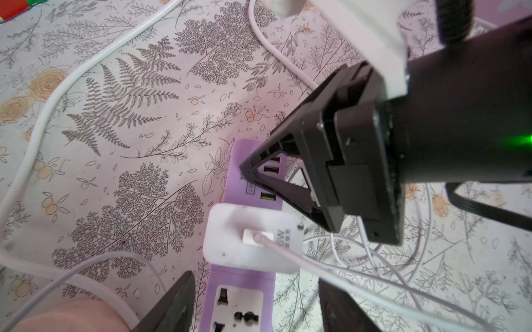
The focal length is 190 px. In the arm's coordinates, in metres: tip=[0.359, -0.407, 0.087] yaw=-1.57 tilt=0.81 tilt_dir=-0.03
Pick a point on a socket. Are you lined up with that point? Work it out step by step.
Socket: pixel (242, 277)
Going straight down, the gripper lands at: (255, 269)
Gap right in the picture ≈ -0.010 m
Gap up in the picture ≈ -0.005 m
Picture right, in the arm's axes = (cos(yaw), sin(yaw)) = (cos(-1.57), sin(-1.57)) = (0.001, -1.000)
Picture up, in the arm's axes = (-sin(yaw), cos(yaw)) = (1.000, 0.001)
Move = gap right × picture right + gap up × picture up = -0.010 × (0.001, -1.000) + (-0.005) × (1.000, 0.001) = (-0.005, 0.010) m
Target = tip + move = (0.359, -0.407) + (-0.005, 0.010) = (0.354, -0.397) m
Distance to move = √((-0.005)² + 0.010²) = 0.011 m
Lined up (within 0.02 m)? 0.011 < 0.02, so yes
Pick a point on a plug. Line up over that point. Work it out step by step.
Plug: pixel (230, 247)
Going straight down, the gripper lands at: (255, 269)
Gap right in the picture ≈ -0.014 m
Gap up in the picture ≈ 0.015 m
Picture right, in the arm's axes = (cos(yaw), sin(yaw)) = (cos(-1.57), sin(-1.57)) = (0.001, -1.000)
Picture up, in the arm's axes = (-sin(yaw), cos(yaw)) = (1.000, 0.001)
Move = gap right × picture right + gap up × picture up = -0.014 × (0.001, -1.000) + 0.015 × (1.000, 0.001) = (0.015, 0.014) m
Target = tip + move = (0.359, -0.407) + (0.015, 0.014) = (0.374, -0.393) m
Distance to move = √(0.015² + 0.014²) = 0.021 m
Lined up before moving (within 0.02 m)? 0.021 ≥ 0.02, so no
